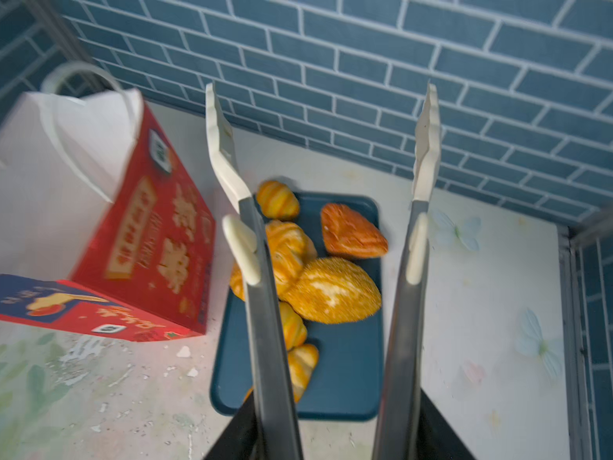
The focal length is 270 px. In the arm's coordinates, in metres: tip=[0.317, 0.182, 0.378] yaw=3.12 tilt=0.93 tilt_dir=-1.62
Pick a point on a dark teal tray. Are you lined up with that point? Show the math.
Dark teal tray: pixel (342, 394)
Spot straight below the gripper: (321, 391)
Gap right in the picture ≈ 0.034 m
Gap up in the picture ≈ -0.003 m
Picture right, in the arm's axes = (cos(yaw), sin(yaw)) = (cos(3.12), sin(3.12)) = (-1.000, 0.022)
Picture up, in the arm's axes = (-sin(yaw), cos(yaw)) = (-0.022, -1.000)
Move = gap right · picture right + gap up · picture up = 0.034 · (-1.000, 0.022) + (-0.003) · (-0.022, -1.000) = (-0.034, 0.004) m
Target = tip + move = (0.317, 0.182) + (-0.034, 0.004) = (0.283, 0.186) m
Length of the move = √((-0.034)² + 0.004²) = 0.034 m
Lined up (within 0.02 m)? 0.034 ≥ 0.02, so no
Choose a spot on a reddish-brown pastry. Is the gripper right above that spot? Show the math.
Reddish-brown pastry: pixel (353, 239)
Spot straight below the gripper: (321, 391)
Gap right in the picture ≈ 0.055 m
Gap up in the picture ≈ 0.229 m
Picture right, in the arm's axes = (cos(yaw), sin(yaw)) = (cos(3.12), sin(3.12)) = (-1.000, 0.022)
Picture up, in the arm's axes = (-sin(yaw), cos(yaw)) = (-0.022, -1.000)
Move = gap right · picture right + gap up · picture up = 0.055 · (-1.000, 0.022) + 0.229 · (-0.022, -1.000) = (-0.060, -0.228) m
Target = tip + move = (0.317, 0.182) + (-0.060, -0.228) = (0.257, -0.046) m
Length of the move = √((-0.060)² + (-0.228)²) = 0.236 m
Lined up (within 0.02 m)? 0.236 ≥ 0.02, so no
